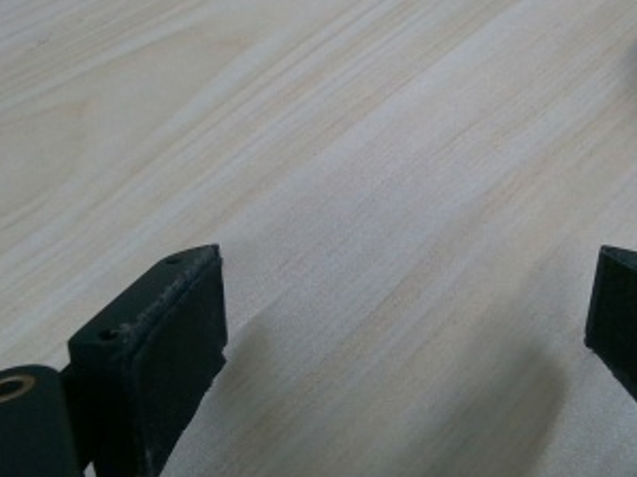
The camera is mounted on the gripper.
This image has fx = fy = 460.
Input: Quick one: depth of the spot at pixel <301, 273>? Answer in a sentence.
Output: The range from the camera to the spot at pixel <301, 273> is 120 mm.
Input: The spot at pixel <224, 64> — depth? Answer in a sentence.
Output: The spot at pixel <224, 64> sits 155 mm from the camera.
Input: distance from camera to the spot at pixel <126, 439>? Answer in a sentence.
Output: The distance between the lens and the spot at pixel <126, 439> is 66 mm.
